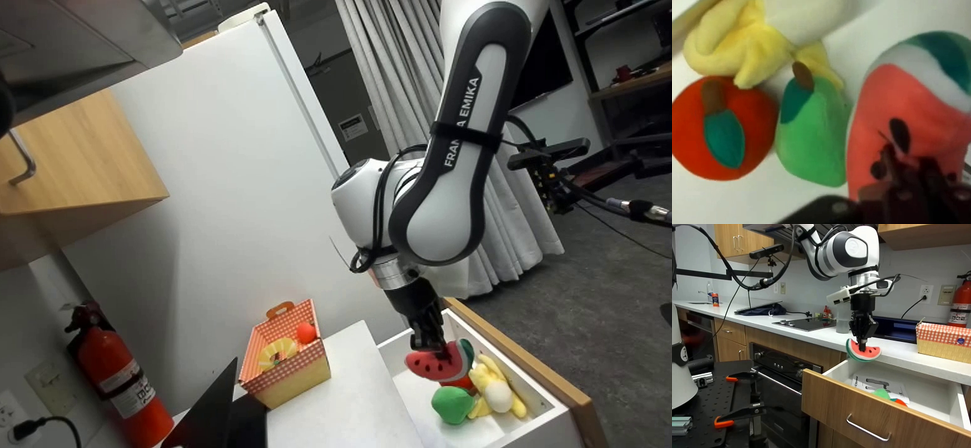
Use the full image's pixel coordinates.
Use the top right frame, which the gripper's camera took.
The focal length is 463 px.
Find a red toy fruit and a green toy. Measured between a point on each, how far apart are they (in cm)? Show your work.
Red toy fruit: pixel (753, 130), depth ≈ 33.2 cm
Green toy: pixel (810, 140), depth ≈ 32.2 cm
Gap across the image ≈ 4.1 cm
Depth gap = 33.2 - 32.2 = 1.0 cm
Distance = √(gap across the image² + depth gap²) = √(4.1² + 1.0²) = 4.2 cm
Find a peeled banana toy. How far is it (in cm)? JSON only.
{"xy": [804, 9], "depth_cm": 29.0}
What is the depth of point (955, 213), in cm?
11.9
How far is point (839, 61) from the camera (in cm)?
35.5
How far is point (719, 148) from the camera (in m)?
0.320
